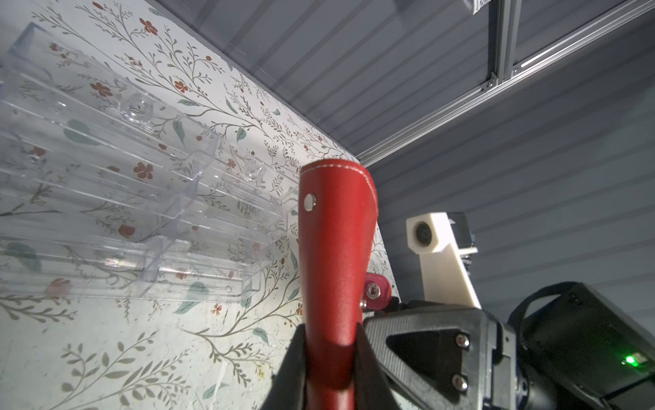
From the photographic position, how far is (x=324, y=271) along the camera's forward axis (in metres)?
0.07

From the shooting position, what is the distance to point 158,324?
192 millimetres

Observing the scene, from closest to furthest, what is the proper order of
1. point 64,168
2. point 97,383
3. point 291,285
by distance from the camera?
point 97,383 → point 64,168 → point 291,285

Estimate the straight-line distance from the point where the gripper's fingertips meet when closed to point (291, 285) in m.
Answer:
0.25

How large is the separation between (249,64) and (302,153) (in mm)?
190

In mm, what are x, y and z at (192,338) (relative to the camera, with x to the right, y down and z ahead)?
(-122, 113, 208)

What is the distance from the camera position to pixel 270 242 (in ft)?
1.07

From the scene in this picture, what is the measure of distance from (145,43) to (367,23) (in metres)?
0.36

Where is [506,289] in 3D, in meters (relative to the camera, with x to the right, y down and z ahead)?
(0.440, 0.193, 0.562)

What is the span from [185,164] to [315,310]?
25.8cm

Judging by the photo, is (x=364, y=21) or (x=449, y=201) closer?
(x=364, y=21)

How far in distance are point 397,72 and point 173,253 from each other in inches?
22.33

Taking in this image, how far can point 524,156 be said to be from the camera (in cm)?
57.7

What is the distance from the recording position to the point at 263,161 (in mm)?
374

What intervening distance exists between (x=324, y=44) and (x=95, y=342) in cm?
50.9

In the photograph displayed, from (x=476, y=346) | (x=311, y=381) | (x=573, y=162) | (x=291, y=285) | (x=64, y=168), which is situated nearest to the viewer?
(x=311, y=381)

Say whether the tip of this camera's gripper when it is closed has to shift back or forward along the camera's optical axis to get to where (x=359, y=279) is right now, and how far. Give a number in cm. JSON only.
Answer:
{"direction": "back", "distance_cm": 1.9}

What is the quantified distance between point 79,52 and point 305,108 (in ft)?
1.37

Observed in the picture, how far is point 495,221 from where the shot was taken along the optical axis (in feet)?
1.95

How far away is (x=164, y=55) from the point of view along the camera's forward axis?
0.955 ft

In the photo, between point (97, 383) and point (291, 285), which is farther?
point (291, 285)

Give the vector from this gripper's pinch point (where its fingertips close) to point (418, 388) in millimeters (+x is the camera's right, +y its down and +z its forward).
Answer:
(46, 36, 21)

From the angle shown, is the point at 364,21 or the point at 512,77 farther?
the point at 512,77

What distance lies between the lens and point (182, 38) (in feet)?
1.07

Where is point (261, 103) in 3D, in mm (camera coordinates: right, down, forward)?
(-123, -177, 429)

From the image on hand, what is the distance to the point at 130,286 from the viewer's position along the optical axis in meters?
0.19

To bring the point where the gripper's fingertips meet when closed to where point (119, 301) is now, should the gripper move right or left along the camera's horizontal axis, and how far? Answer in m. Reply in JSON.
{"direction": "left", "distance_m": 0.161}
